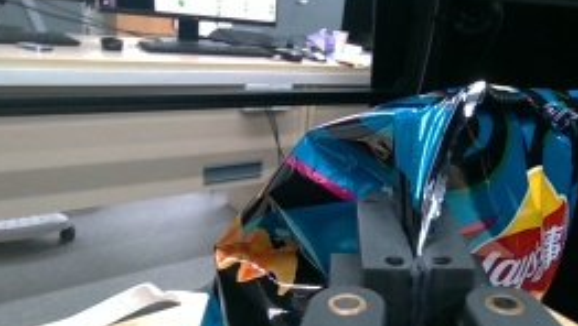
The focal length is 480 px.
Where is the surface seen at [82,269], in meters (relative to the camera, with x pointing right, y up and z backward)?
(-0.668, -0.354, -1.634)

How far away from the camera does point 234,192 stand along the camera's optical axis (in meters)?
2.142

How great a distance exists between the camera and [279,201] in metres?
0.147

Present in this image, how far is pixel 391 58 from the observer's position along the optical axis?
4.582 ft

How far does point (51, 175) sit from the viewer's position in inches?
52.72

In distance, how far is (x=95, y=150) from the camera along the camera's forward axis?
1.372 m

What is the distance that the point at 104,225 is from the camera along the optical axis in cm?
194.6

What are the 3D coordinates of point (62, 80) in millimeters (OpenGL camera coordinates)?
(-483, 176, -1118)

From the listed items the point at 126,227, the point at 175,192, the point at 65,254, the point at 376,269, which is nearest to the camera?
the point at 376,269

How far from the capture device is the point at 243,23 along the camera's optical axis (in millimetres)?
1734

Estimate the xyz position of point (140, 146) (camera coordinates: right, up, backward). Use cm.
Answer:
(-41.6, 4.4, -142.8)

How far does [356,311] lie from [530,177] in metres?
0.097

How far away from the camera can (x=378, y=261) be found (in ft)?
0.269

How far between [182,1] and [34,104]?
2.414ft

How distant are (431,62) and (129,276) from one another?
1.171 metres

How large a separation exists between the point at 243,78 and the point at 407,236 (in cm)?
123.7

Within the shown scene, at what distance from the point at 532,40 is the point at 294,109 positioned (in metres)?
0.764

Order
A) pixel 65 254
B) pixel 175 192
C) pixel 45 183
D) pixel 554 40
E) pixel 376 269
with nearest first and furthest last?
pixel 376 269 < pixel 554 40 < pixel 45 183 < pixel 175 192 < pixel 65 254

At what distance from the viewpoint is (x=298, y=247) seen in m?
0.142

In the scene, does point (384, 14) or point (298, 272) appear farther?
point (384, 14)

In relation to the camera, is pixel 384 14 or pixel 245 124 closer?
pixel 384 14

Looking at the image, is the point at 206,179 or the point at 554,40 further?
the point at 206,179

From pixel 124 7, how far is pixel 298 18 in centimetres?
269.3
